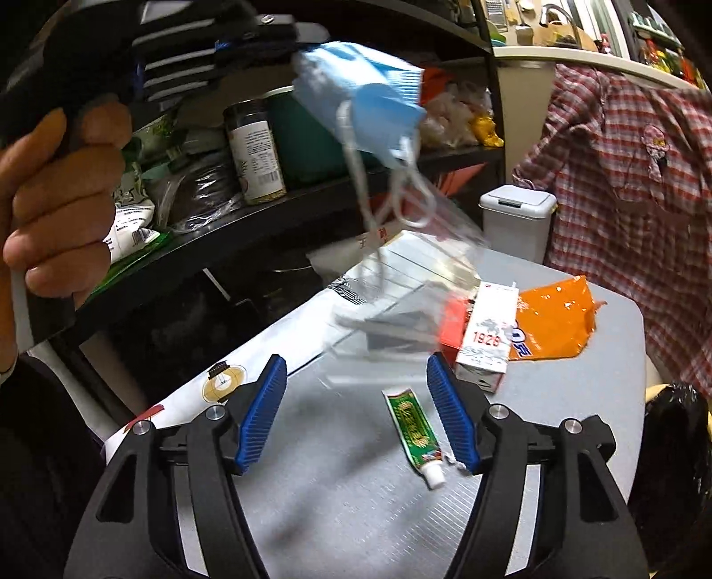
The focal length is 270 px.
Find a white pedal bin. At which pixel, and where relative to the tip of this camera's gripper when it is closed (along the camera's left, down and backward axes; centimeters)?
(518, 222), offset (-41.6, -21.6, -46.8)

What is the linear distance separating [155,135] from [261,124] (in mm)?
153

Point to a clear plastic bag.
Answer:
[400, 285]

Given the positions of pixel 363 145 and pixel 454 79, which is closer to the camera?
pixel 363 145

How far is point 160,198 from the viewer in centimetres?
28.3

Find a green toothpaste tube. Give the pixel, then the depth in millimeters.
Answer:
(411, 430), 214 millimeters

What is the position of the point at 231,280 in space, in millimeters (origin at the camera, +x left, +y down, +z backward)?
(247, -24, -502)

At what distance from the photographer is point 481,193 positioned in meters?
0.844

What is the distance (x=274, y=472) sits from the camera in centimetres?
19.6

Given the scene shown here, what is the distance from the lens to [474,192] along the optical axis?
33.19 inches

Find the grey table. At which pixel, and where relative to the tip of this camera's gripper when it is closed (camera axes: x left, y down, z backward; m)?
(356, 511), offset (0.001, 0.133, -0.032)

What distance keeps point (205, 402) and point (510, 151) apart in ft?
3.291

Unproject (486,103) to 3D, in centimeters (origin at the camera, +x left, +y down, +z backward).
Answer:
(-41.9, -60.3, -64.8)

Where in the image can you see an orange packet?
(556, 321)

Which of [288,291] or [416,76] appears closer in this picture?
[416,76]

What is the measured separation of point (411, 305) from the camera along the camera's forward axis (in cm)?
36.7

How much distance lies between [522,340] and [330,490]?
25.4 centimetres

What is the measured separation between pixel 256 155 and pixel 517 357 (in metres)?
0.403

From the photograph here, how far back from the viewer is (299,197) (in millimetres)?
353

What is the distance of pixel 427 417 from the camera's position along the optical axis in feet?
0.736

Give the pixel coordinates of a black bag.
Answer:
(676, 445)

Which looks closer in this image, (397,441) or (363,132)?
(363,132)

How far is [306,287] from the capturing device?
1.733 ft
